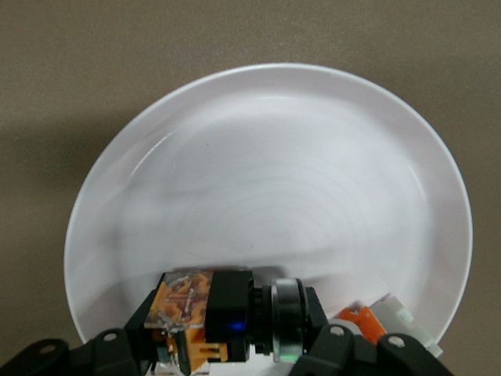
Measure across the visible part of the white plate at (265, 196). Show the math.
Real size ≈ 16.6 cm
Opposite edges: (76, 203), (467, 199)
Apparent size = √((467 − 76)² + (203 − 199)²) = 391 px
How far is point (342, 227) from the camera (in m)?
0.152
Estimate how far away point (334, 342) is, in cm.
10.4
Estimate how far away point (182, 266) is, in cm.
14.8
